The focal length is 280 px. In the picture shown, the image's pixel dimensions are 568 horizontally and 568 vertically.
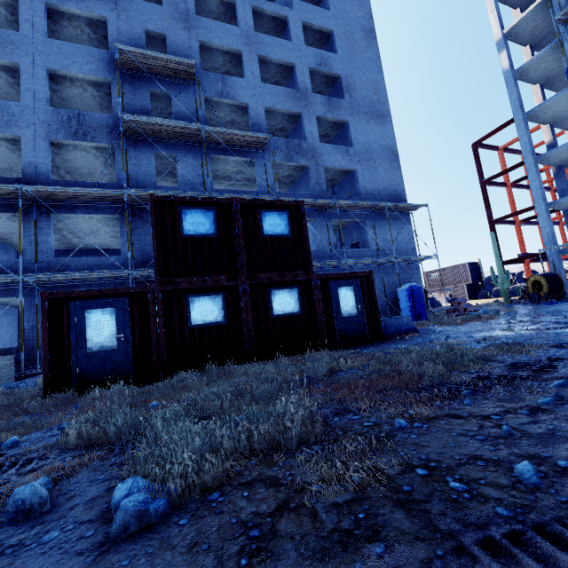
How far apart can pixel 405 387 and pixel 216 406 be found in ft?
9.21

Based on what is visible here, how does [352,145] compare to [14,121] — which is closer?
[14,121]

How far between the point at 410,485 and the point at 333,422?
3.61 feet

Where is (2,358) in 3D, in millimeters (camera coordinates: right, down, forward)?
(-10015, 2634, 10094)

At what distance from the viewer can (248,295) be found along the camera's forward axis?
863cm

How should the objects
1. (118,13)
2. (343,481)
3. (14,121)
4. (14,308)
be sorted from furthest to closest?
1. (14,308)
2. (118,13)
3. (14,121)
4. (343,481)

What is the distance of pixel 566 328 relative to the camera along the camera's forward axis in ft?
25.7

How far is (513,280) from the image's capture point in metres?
31.0

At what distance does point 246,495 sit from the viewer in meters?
2.12

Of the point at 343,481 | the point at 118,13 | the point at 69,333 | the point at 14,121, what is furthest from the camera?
the point at 118,13

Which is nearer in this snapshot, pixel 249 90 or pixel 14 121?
pixel 14 121

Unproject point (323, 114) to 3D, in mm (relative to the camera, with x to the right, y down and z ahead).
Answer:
(2953, -12641, 21234)

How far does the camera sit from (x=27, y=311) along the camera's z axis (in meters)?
13.0

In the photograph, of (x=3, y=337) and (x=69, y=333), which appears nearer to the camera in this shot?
(x=69, y=333)

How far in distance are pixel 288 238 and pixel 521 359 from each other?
21.9 ft

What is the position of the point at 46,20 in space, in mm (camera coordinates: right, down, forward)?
(-12911, -14311, 15445)

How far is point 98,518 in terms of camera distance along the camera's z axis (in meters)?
2.07

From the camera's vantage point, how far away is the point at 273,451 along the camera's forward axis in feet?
9.11

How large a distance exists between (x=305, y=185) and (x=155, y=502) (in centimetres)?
2180

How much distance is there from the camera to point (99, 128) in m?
15.4

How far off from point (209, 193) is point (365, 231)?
1176cm

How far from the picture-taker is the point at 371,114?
23094mm

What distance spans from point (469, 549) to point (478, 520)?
29 cm
